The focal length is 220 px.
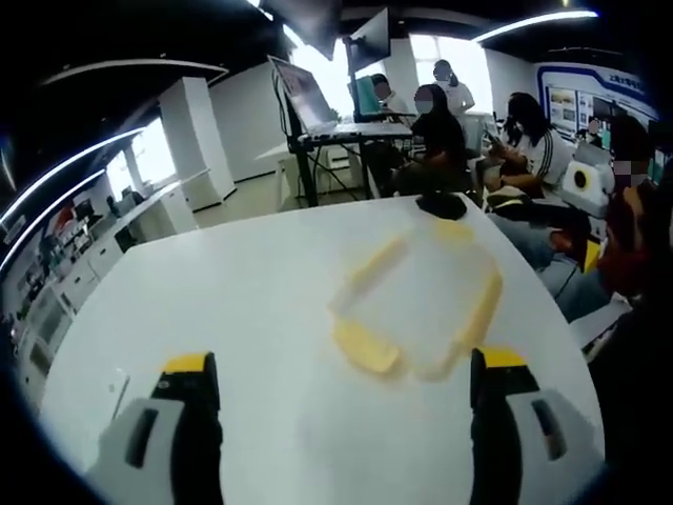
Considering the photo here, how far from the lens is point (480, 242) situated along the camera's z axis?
0.949ft

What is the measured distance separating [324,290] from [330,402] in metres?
0.140

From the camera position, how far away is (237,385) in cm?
17.5

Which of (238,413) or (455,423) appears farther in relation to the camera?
(238,413)

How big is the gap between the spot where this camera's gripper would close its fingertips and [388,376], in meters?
0.085

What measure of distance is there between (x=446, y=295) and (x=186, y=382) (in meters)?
0.246

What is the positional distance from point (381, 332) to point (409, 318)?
0.112 ft

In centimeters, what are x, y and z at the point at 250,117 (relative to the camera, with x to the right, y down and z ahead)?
(-190.1, -282.3, 376.8)

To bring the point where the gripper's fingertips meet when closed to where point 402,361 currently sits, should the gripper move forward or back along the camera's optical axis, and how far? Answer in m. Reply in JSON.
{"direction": "forward", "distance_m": 0.052}

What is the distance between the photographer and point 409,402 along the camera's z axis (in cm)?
14.3

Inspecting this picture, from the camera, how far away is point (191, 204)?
3390 millimetres

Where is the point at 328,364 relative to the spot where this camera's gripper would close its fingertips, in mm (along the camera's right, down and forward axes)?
(-9, 56, 64)

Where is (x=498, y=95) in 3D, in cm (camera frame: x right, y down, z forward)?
(332.2, -327.5, 283.8)

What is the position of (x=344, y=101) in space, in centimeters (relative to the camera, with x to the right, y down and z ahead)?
(6.5, -276.2, 341.4)

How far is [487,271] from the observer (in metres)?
0.239

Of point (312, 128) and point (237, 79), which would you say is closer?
point (312, 128)

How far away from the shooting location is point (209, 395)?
6.8 centimetres

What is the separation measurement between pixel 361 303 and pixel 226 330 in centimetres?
17.0

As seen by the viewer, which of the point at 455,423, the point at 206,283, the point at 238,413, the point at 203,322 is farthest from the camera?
the point at 206,283

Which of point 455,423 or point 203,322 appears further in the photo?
point 203,322

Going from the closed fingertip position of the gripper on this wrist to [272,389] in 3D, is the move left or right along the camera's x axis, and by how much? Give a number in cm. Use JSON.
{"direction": "left", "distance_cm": 6.1}

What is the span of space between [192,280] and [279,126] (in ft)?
14.943

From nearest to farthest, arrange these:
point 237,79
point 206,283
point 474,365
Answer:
point 474,365 → point 206,283 → point 237,79

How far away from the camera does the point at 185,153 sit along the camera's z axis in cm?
295.0

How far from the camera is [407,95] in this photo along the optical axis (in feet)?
11.410

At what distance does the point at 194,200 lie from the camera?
3357 mm

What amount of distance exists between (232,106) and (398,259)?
5.137 m
